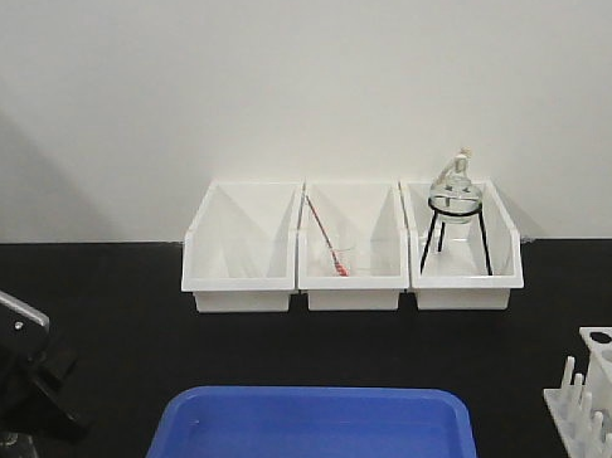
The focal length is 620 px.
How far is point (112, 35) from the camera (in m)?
0.942
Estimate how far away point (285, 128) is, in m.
0.999
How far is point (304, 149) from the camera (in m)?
1.013
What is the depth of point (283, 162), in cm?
102.4
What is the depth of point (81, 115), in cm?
99.1
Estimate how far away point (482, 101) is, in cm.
98.2
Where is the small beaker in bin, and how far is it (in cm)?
(329, 267), 98.7 cm
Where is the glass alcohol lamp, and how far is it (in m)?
(455, 198), 0.937 m
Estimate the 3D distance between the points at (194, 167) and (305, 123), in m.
0.198
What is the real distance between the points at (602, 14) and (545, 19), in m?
0.086
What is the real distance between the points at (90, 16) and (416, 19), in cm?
49.0
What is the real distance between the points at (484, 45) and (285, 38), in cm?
30.4
